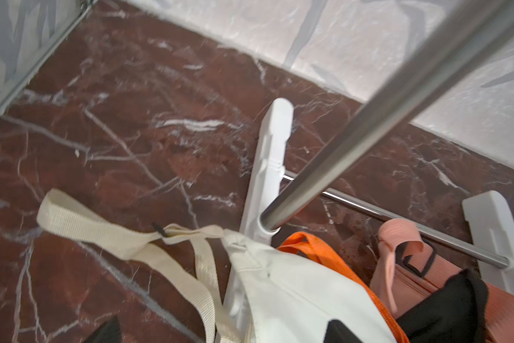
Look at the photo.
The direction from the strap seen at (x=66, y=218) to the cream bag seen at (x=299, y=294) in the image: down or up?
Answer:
down
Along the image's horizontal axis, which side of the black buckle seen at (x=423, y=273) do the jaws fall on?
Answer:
left
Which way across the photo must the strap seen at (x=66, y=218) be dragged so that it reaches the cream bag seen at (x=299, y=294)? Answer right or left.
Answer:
right
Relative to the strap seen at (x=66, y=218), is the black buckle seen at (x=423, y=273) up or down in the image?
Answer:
down
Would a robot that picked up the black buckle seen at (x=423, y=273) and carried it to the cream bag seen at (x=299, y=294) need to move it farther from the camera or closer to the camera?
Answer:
closer
